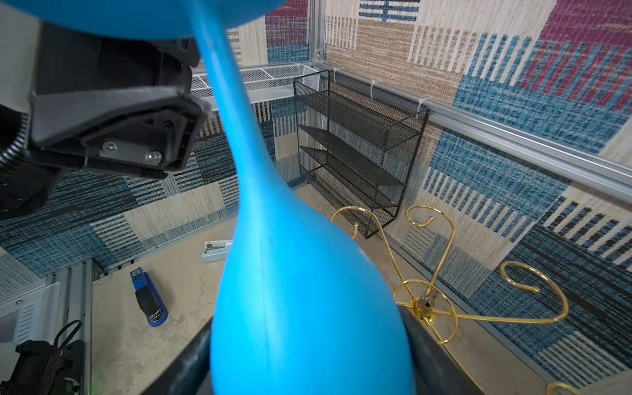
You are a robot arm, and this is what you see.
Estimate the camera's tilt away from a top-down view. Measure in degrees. 50°.
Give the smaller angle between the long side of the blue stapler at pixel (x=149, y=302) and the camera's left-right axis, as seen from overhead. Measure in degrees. 45°.
